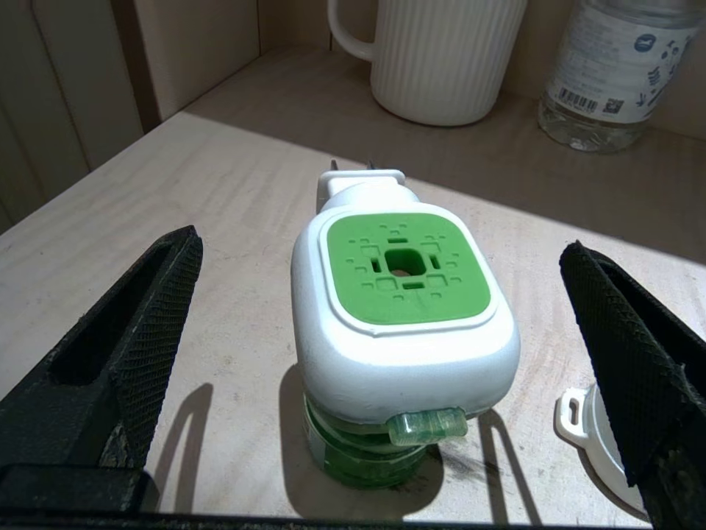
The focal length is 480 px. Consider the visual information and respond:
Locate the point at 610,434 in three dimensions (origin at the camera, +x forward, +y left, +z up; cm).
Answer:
(15.3, -8.3, -5.5)

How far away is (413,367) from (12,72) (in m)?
0.764

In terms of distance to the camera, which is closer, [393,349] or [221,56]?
[393,349]

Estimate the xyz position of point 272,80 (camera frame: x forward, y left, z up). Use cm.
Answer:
(35.6, 6.1, 14.0)

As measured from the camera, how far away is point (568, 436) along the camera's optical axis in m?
0.164

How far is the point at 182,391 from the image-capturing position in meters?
0.169

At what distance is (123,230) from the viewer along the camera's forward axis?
0.227m

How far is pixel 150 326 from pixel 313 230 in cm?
4.6

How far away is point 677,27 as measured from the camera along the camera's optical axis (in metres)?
0.256

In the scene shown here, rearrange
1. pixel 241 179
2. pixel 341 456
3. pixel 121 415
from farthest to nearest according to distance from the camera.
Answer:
pixel 241 179 → pixel 341 456 → pixel 121 415

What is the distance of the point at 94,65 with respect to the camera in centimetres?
56.4

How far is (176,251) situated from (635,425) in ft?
0.312

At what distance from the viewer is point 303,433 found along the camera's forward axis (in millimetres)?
161

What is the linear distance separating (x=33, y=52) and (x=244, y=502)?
2.201 ft

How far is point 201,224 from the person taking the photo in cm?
23.4

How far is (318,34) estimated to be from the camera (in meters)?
0.402

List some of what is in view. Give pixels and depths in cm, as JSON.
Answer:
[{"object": "power strip", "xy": [581, 427], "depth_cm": 16.4}]

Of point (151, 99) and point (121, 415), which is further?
point (151, 99)
